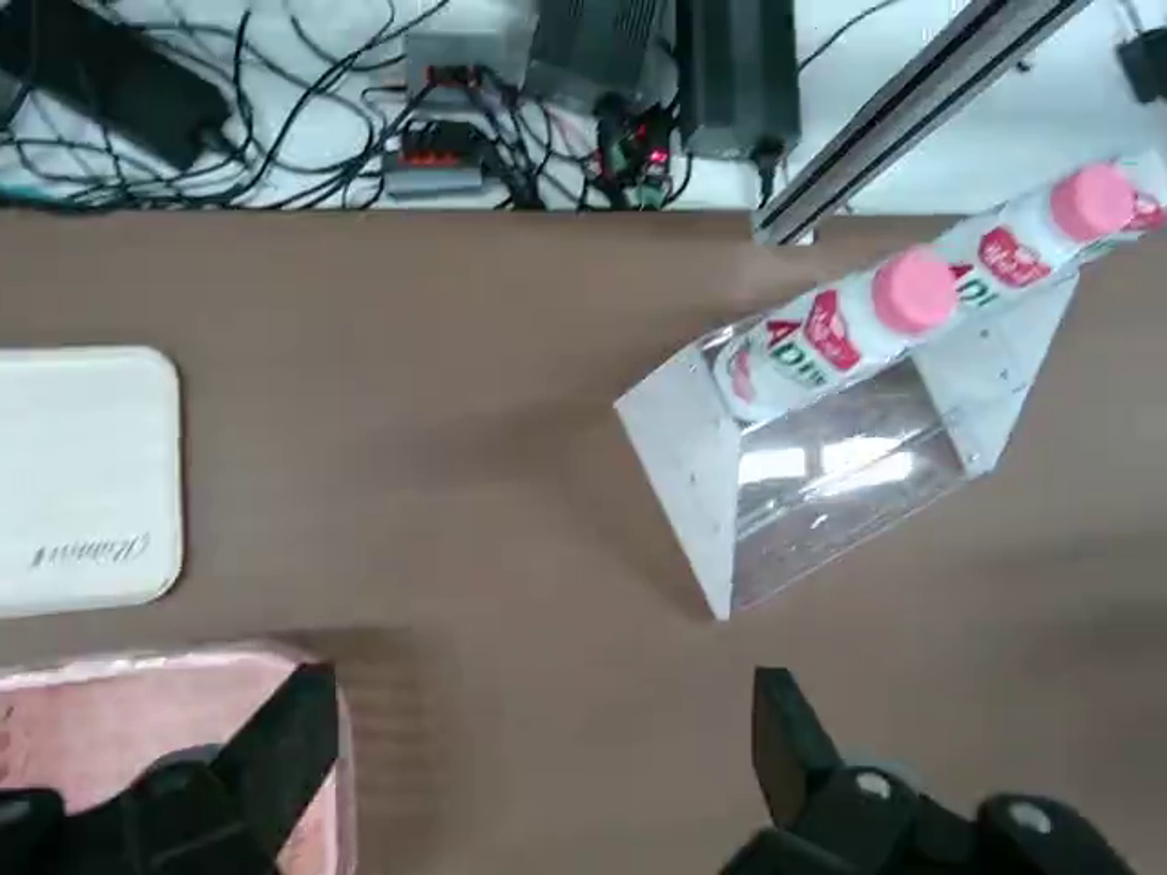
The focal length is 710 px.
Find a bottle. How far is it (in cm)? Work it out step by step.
Position in the image: (815, 345)
Edges: (815, 291), (859, 379)
Span in the image = √((859 − 815)² + (379 − 291)²) = 98 px
Actual span ≈ 5.7 cm
Distance from the camera = focal length × actual span / span in the image = 710 × 5.7 / 98 = 41.3 cm
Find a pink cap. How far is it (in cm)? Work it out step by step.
Position in the image: (914, 290)
Edges: (876, 311), (953, 273)
Span in the image = √((953 − 876)² + (311 − 273)²) = 86 px
Actual span ≈ 4.3 cm
Distance from the camera = focal length × actual span / span in the image = 710 × 4.3 / 86 = 35.5 cm
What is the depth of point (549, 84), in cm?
71.8
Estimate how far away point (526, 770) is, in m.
0.64
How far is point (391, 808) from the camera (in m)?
0.61
